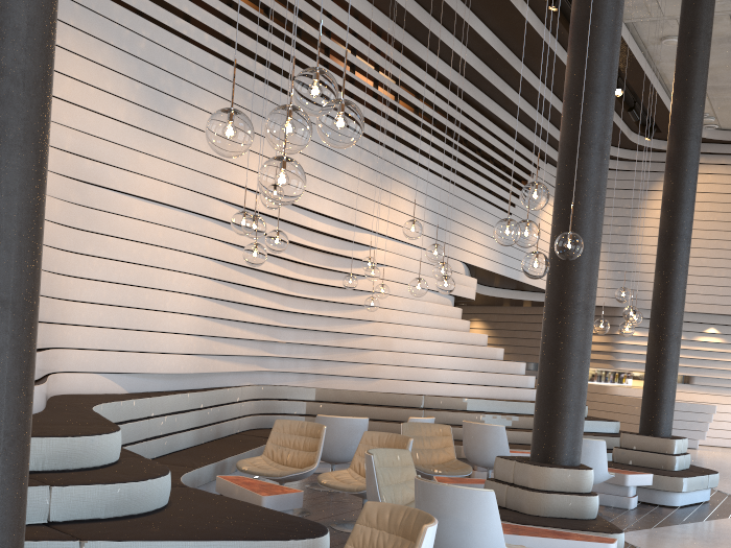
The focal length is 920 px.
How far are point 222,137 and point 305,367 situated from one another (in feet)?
27.3

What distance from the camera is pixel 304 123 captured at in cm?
326

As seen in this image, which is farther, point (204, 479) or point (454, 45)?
point (454, 45)

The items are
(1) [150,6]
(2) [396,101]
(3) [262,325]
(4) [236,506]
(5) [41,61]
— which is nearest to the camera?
(5) [41,61]

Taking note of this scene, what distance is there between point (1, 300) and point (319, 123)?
153cm

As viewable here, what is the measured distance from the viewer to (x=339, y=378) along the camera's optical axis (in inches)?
456

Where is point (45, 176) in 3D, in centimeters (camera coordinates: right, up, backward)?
(-73, 22, -216)

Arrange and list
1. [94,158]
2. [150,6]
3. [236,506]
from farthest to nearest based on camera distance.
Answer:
[150,6], [94,158], [236,506]

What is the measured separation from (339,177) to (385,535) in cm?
703

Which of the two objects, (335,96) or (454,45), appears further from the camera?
(454,45)

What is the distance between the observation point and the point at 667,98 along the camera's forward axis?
1606cm

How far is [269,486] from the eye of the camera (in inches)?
263

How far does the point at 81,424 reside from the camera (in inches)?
194

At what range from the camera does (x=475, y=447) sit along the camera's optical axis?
9678mm

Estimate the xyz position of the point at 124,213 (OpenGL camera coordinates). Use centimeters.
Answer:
(-193, 47, -754)

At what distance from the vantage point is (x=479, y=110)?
47.7 ft

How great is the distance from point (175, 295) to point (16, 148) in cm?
617

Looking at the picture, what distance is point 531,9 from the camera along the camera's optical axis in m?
12.3

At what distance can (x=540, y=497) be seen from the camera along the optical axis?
637cm

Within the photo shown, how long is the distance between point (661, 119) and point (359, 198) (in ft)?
26.5

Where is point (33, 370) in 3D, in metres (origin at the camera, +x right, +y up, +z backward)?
(-0.77, -0.22, -2.13)

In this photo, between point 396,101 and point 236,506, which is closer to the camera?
point 236,506

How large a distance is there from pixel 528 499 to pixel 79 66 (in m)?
4.57
